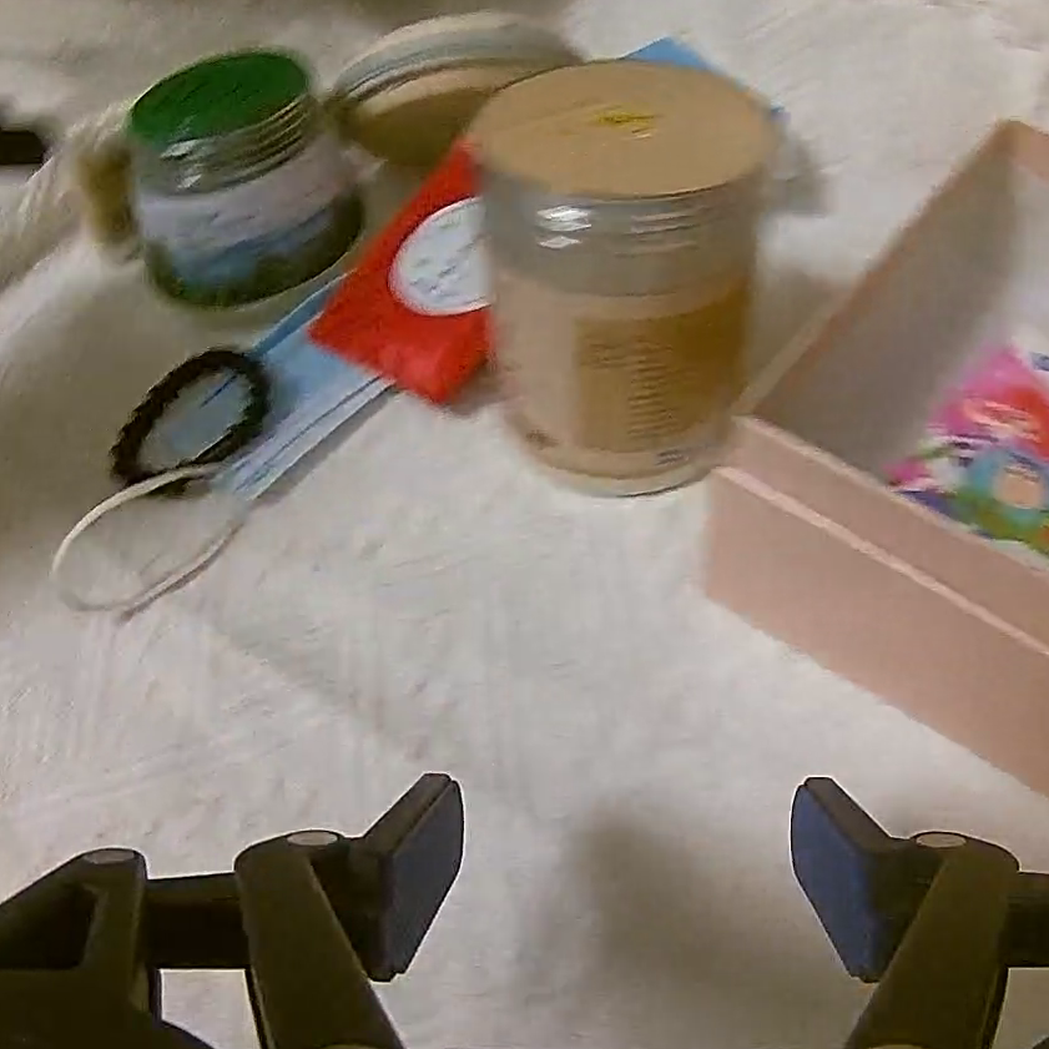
Input: If a person has spotted the colourful packet at (1023, 457), is looking leftward in the picture the right advice for finding the red packet at (412, 282)?
Output: yes
Input: To push the tan-lidded jar toward the red packet at (412, 282), should I put my hand on the left or right side of the tan-lidded jar, as seen from the camera?
Output: right
Input: If the blue face mask is the target, which direction of camera turn would worsen the aim, left or right?
Output: right
Input: On the horizontal interval spanning the centers of the tan-lidded jar and the blue face mask, which end, left or right, is the tan-lidded jar at?
Output: right
